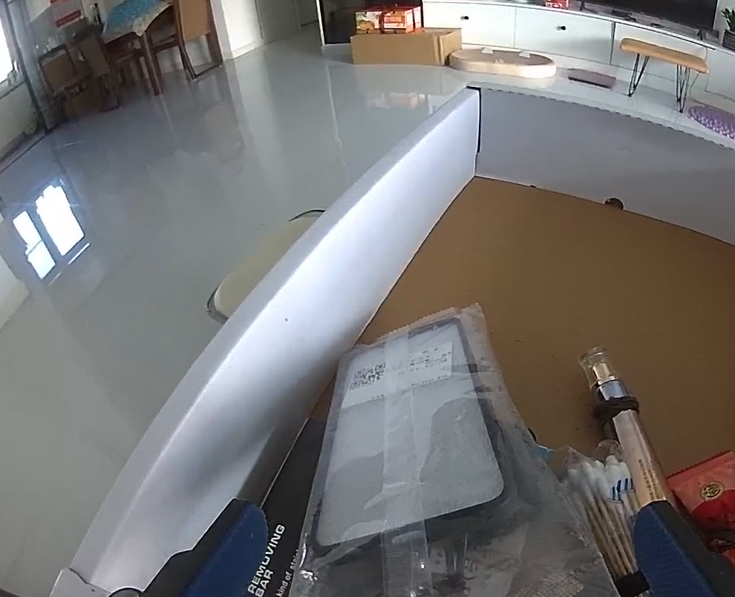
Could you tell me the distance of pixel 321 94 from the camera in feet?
7.575

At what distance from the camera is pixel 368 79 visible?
2.420 metres

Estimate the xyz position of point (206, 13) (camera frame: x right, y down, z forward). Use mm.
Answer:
(-1426, -2398, 3139)

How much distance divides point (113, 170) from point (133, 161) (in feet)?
0.406

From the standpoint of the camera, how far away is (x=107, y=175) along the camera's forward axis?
6.903 feet

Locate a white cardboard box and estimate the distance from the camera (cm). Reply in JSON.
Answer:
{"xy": [280, 306], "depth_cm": 22.1}

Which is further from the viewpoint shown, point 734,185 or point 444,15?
point 444,15

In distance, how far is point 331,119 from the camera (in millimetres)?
2012

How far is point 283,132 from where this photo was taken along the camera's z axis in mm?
1978

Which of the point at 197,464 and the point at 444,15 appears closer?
the point at 197,464

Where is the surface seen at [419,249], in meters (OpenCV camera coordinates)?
(0.041, -0.039, 0.367)

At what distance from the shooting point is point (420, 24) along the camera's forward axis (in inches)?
103.83

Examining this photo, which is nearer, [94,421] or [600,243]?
[600,243]

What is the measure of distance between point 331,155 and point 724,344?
164.9cm

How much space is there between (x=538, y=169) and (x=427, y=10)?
9.202ft

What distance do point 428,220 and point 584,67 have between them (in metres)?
2.652

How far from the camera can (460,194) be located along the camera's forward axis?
16.61 inches

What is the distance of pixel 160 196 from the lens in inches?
69.00

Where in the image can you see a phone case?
(413, 455)
